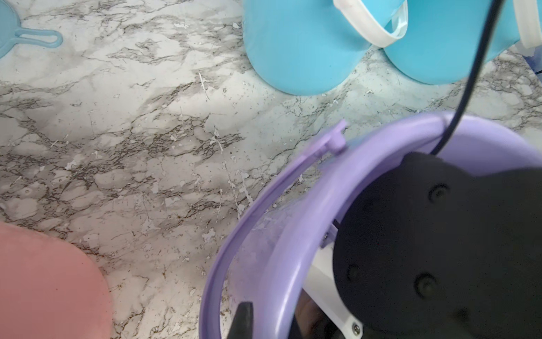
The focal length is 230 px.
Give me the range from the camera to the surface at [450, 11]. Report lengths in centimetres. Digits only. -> 28.6
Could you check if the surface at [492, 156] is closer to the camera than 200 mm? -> Yes.
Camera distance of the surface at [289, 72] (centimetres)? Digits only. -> 29.2
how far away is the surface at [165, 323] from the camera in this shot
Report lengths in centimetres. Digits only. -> 22.8
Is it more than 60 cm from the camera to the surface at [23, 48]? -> No.
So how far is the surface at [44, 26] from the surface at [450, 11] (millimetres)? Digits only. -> 518
